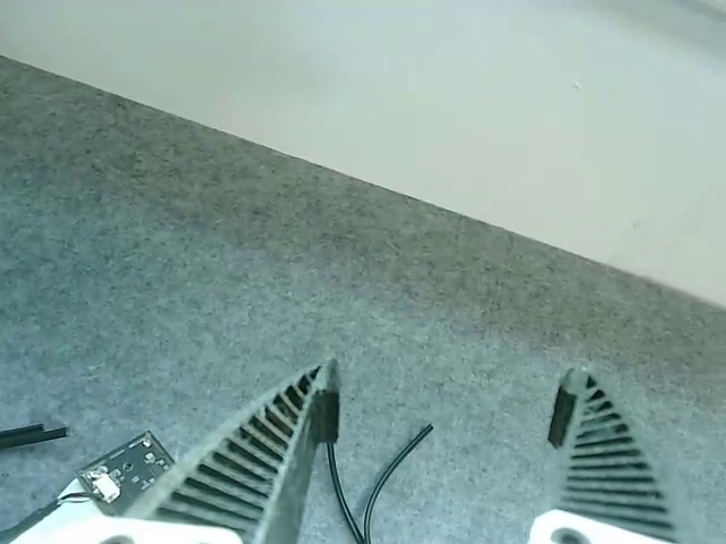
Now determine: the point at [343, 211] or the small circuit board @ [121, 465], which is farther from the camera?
The point at [343, 211].
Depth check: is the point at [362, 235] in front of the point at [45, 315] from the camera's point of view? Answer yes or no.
No.
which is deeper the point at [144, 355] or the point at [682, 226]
The point at [682, 226].
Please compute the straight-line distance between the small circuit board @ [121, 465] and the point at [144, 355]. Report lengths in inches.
~2.7 inches.
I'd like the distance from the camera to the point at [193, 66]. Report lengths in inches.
~15.4 inches.
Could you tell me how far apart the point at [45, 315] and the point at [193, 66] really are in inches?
~8.2 inches.
